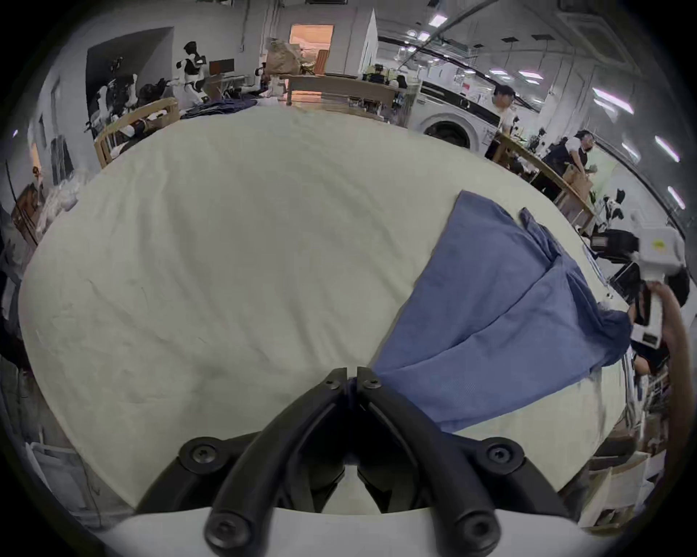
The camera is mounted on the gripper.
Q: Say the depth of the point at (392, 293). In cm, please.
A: 17.7
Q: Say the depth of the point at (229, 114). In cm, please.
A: 49.8
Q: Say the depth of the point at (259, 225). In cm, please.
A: 19.5
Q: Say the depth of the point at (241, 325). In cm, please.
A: 13.7
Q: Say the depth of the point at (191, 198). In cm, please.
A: 20.4
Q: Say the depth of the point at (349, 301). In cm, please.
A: 16.5
